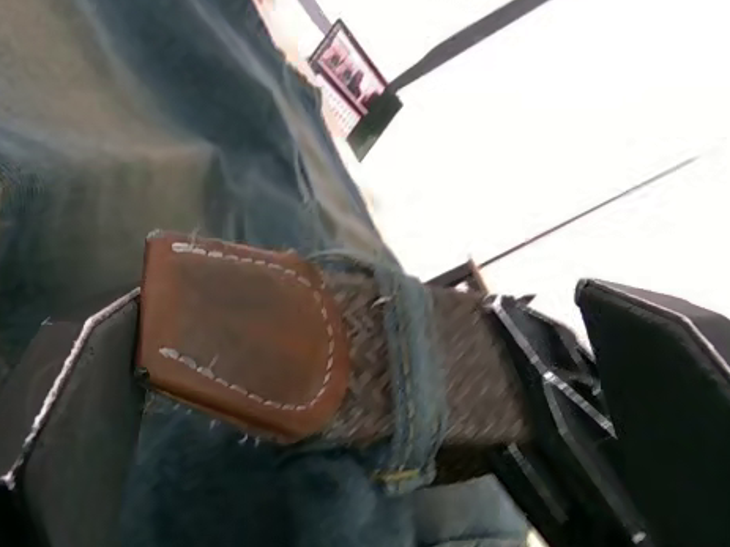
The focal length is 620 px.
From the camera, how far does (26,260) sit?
0.108 metres

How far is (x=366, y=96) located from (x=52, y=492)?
1.084 m

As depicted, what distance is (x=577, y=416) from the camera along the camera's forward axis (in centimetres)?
13.9

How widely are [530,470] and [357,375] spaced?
0.055m

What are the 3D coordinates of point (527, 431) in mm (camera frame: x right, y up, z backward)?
(35, -34, -140)

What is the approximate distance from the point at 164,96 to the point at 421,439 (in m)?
0.166

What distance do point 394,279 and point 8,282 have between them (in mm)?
72

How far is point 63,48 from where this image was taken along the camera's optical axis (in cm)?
17.1

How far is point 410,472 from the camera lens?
119 millimetres

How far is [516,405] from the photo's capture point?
14.0 centimetres

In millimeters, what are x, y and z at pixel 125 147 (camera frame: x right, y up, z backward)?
(-66, 35, -164)

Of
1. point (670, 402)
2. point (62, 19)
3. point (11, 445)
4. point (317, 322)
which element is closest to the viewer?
point (11, 445)

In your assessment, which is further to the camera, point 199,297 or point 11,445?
point 199,297

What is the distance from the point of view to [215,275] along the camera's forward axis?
99 mm

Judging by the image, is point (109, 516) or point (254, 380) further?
point (254, 380)

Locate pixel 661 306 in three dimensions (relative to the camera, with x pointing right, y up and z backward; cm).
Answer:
(4.0, -0.4, -8.7)

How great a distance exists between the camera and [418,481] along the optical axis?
0.397 feet

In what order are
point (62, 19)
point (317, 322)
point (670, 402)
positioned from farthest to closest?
point (62, 19), point (317, 322), point (670, 402)

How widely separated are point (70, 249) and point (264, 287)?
4.5 centimetres

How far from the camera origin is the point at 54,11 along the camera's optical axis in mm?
174

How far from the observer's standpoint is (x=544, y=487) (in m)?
0.147

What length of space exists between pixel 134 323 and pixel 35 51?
0.356ft

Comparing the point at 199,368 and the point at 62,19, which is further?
the point at 62,19
